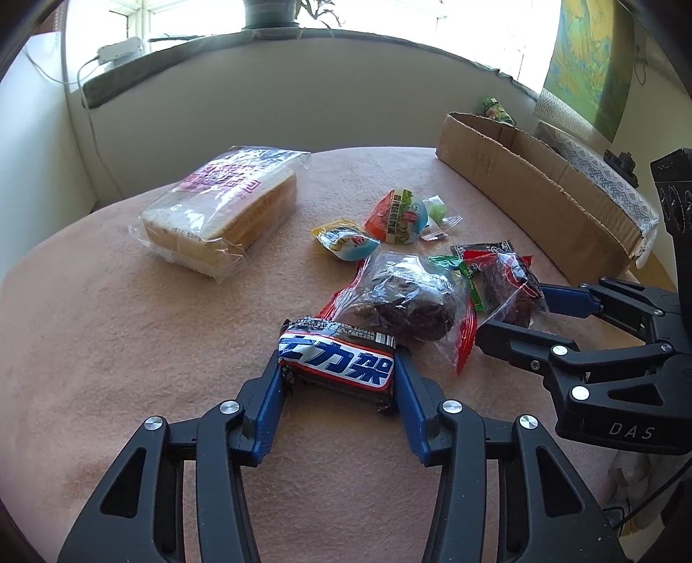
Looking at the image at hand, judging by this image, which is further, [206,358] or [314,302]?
[314,302]

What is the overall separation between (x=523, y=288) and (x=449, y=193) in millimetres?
151

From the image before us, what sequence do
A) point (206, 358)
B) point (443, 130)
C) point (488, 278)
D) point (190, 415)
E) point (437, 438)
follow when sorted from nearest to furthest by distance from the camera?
point (437, 438) < point (190, 415) < point (206, 358) < point (488, 278) < point (443, 130)

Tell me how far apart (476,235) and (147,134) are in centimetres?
67.1

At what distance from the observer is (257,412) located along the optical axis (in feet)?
0.25

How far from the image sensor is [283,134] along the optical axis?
0.57m

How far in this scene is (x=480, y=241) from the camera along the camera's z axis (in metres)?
0.19

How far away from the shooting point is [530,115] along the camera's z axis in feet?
2.41

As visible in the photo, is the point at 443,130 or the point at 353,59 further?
the point at 353,59

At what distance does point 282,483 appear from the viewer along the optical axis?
0.282 ft

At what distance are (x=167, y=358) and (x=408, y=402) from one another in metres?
0.12

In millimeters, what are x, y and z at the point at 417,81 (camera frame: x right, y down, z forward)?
(215, -582, 563)

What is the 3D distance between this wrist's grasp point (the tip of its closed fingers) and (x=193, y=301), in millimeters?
92

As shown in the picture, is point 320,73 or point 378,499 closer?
point 378,499

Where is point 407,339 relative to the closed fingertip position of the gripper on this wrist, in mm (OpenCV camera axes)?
(35, -8, 4)

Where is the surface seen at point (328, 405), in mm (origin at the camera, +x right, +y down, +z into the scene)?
(-6, 52, 111)

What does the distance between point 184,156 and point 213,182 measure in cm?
50.9

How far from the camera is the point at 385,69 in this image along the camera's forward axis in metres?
0.52

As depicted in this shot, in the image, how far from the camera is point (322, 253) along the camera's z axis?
173mm

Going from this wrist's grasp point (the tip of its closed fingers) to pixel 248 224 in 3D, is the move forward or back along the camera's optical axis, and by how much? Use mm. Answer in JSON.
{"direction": "forward", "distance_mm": 25}

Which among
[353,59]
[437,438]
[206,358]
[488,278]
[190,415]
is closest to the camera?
[437,438]

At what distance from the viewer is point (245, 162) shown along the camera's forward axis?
0.17 metres

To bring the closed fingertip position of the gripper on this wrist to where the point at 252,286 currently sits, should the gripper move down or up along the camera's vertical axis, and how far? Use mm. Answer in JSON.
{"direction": "up", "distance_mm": 36}

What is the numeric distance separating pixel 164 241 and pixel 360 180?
17.7 centimetres

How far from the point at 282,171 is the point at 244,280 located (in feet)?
0.26

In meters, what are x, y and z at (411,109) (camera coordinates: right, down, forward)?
(0.203, -0.519, 0.632)

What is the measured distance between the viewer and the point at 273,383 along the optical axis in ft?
0.31
